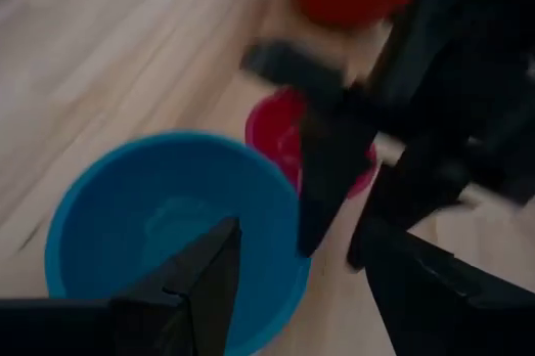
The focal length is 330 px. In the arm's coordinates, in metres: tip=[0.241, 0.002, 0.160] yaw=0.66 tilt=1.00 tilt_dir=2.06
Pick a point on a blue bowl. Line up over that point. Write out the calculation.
Blue bowl: at (193, 190)
Spot straight below the gripper: (232, 333)
Error right in the picture ≈ -0.043 m
Error up in the picture ≈ 0.090 m
Picture right, in the arm's axes = (cos(yaw), sin(yaw)) = (cos(0.66), sin(0.66)) = (0.790, 0.613)
Picture up, in the arm's axes = (-sin(yaw), cos(yaw)) = (-0.613, 0.790)
Move = error right × picture right + error up × picture up = -0.043 × (0.790, 0.613) + 0.090 × (-0.613, 0.790) = (-0.089, 0.045) m
New position = tip + move = (0.241, 0.002) + (-0.089, 0.045) = (0.152, 0.047) m
Length of the move = √((-0.089)² + 0.045²) = 0.100 m
Lined up before the move (within 0.02 m)? 0.100 ≥ 0.02, so no
